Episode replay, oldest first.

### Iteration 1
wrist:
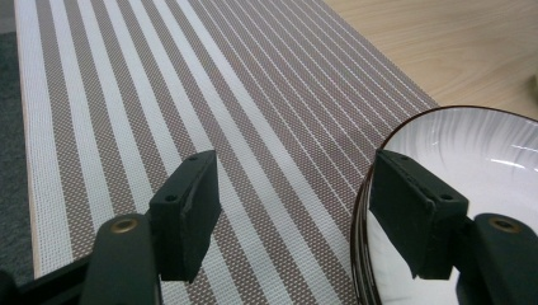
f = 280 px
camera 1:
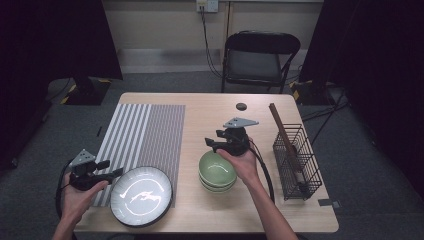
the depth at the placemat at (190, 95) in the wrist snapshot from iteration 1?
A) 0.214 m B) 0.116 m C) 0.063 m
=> A) 0.214 m

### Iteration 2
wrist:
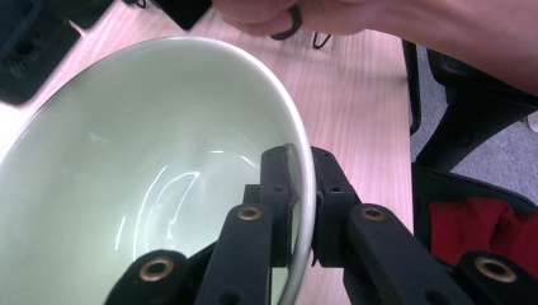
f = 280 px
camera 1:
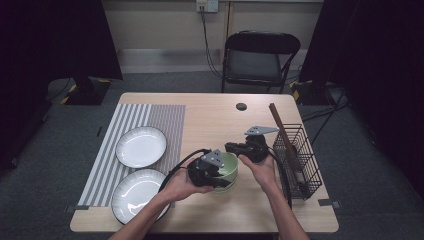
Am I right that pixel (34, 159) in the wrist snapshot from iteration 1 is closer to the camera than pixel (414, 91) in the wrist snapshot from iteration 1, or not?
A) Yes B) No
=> A) Yes
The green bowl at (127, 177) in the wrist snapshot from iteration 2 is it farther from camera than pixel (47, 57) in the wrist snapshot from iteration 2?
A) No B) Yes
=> B) Yes
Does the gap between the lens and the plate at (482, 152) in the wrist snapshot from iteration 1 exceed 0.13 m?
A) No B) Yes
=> B) Yes
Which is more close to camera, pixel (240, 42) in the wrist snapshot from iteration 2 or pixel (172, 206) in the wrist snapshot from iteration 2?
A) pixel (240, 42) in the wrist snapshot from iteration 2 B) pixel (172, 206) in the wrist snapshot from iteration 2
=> B) pixel (172, 206) in the wrist snapshot from iteration 2
